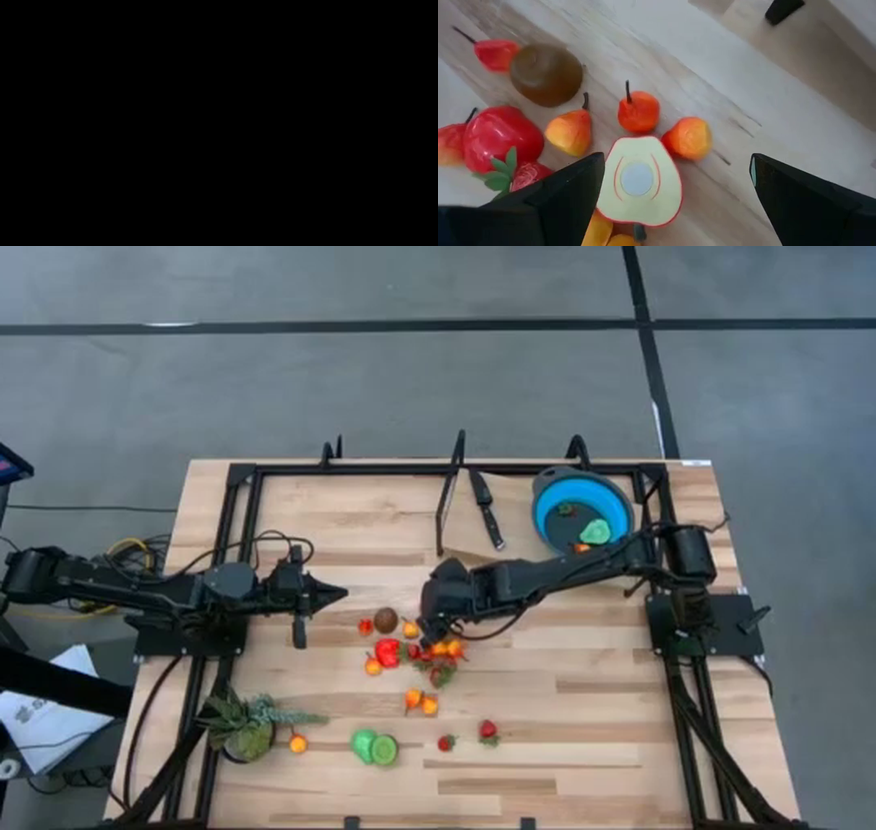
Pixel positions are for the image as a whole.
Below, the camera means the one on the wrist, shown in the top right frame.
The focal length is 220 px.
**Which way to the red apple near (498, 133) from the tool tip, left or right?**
left

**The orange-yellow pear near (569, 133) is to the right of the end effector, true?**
no

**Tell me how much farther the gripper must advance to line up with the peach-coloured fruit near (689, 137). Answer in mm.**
Approximately 31mm.

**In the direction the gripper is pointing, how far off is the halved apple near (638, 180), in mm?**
Roughly 22mm.

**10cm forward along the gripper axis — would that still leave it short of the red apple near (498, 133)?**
no

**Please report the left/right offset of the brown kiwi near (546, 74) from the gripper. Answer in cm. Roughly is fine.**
9cm to the left, roughly.

